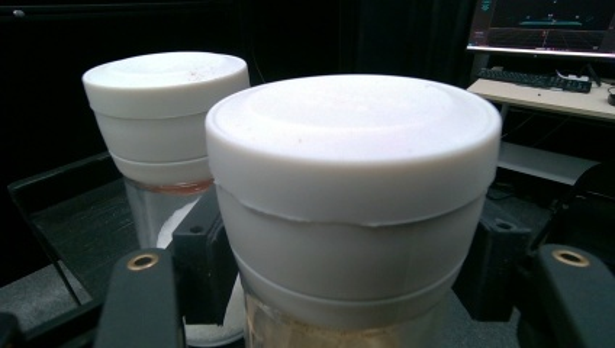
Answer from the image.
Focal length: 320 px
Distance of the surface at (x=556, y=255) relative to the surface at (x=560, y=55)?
approx. 2.13 metres
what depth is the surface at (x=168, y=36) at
approx. 1.06 metres
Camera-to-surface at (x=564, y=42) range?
approx. 1.61 metres
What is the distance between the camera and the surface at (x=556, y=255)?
approx. 0.06 metres
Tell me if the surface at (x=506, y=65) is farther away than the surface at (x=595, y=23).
yes
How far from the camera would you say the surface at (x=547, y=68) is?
approx. 1.73 metres
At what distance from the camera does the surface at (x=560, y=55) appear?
approx. 1.64 metres
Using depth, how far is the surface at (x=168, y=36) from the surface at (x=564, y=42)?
approx. 1.89 metres
